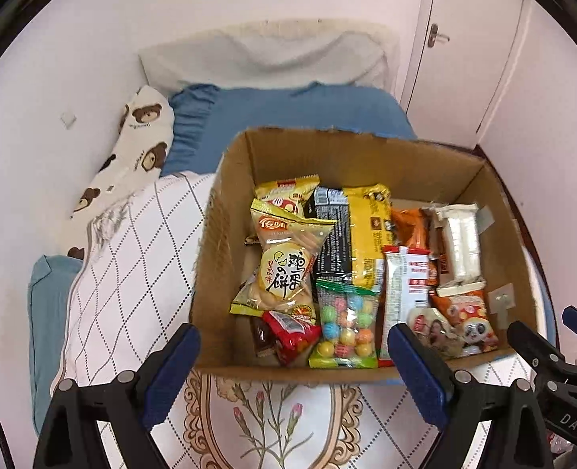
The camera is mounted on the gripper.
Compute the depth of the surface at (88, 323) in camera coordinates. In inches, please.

10 in

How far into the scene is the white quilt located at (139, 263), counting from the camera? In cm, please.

30 cm

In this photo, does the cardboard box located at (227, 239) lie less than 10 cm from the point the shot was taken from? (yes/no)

no

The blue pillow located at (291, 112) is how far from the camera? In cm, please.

108 cm

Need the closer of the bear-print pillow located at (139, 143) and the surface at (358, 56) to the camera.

the bear-print pillow located at (139, 143)

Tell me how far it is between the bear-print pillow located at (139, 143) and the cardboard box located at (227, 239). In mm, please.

1020 mm

